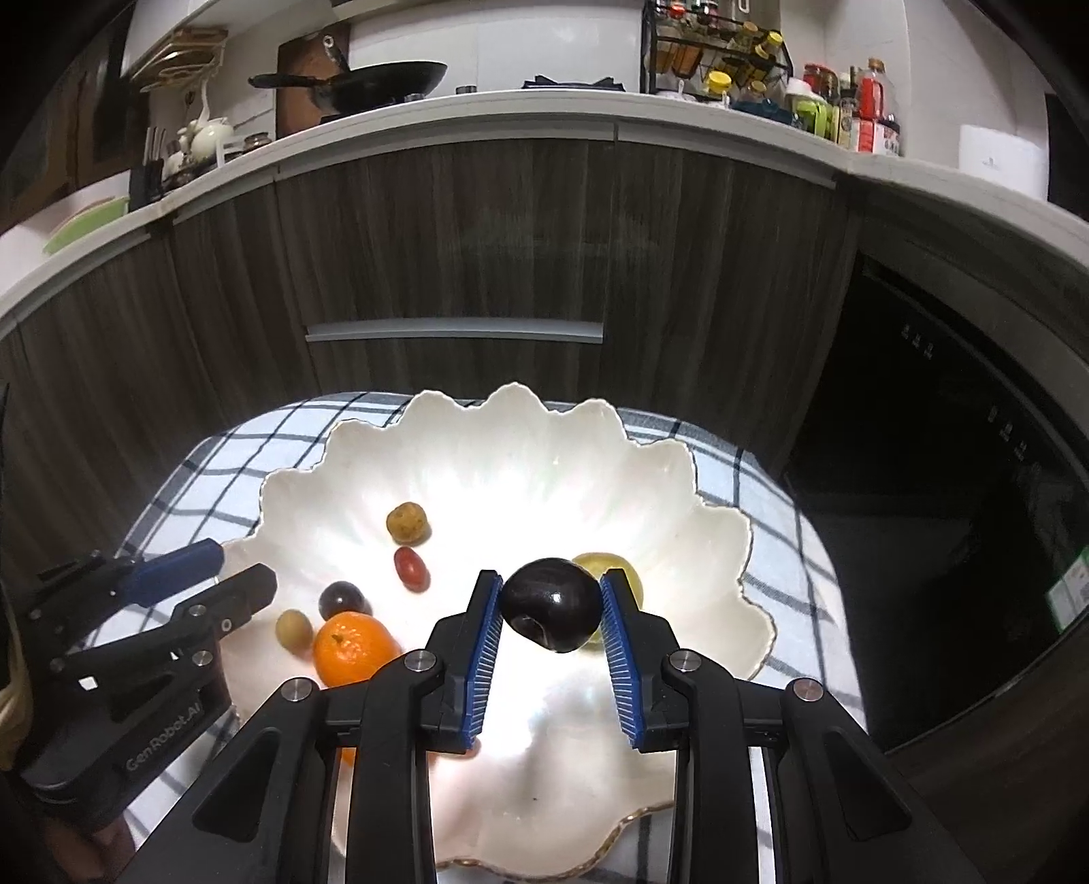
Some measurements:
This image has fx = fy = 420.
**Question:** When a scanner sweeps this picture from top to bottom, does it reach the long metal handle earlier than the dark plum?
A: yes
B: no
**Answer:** A

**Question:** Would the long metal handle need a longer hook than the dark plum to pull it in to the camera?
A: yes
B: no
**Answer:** A

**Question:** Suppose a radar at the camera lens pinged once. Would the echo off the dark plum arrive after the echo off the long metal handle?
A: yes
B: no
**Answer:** B

